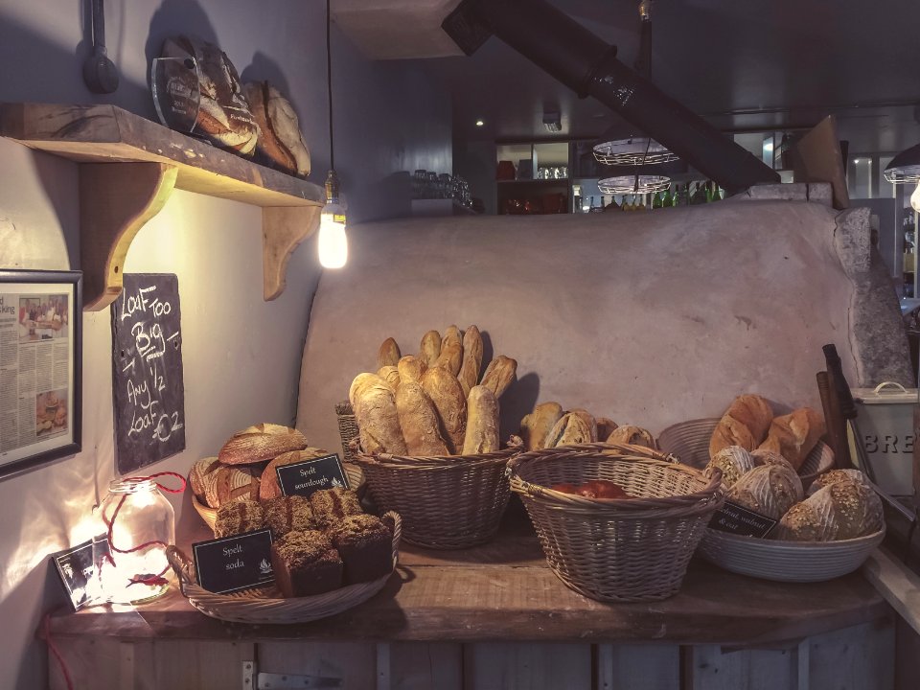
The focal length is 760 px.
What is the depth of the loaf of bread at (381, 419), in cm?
188.8
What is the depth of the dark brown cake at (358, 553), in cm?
141.3
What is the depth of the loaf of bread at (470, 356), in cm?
237.7
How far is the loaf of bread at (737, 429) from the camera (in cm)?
214.5
